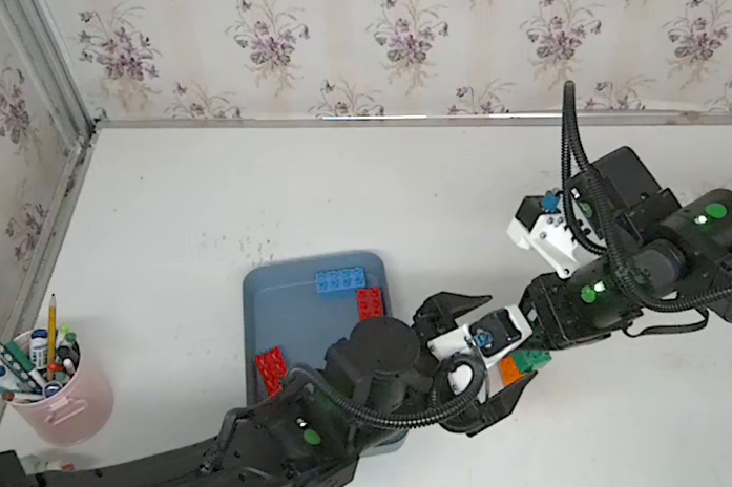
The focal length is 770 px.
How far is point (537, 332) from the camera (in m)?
0.78
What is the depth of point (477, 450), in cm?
89.7
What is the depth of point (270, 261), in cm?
107.0
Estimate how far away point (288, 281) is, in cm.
102.1
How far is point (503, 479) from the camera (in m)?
0.87
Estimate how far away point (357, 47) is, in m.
1.18
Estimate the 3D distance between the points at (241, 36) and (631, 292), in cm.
78.6
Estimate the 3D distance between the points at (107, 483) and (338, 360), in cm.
18.0
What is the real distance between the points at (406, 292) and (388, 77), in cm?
37.9
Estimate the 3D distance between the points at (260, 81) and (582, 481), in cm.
76.0
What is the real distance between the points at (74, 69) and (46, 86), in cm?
4.8
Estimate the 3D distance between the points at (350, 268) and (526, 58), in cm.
44.7
